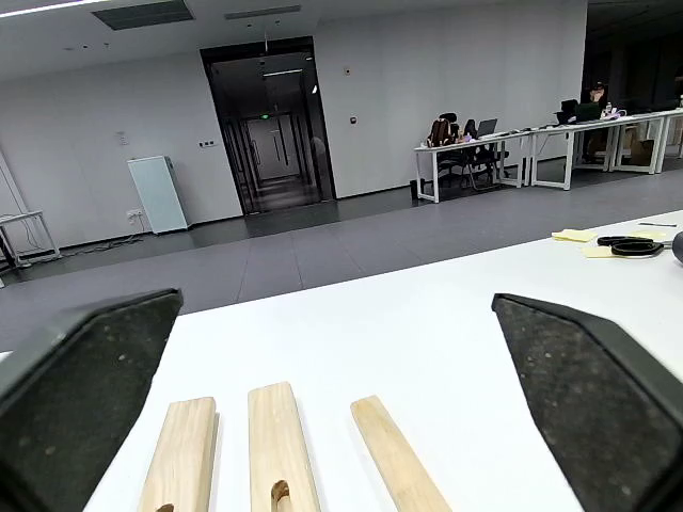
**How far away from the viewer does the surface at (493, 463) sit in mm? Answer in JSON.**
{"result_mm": 203}

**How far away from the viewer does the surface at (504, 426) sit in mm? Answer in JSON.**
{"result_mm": 228}

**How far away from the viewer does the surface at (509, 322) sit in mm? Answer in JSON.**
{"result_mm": 87}

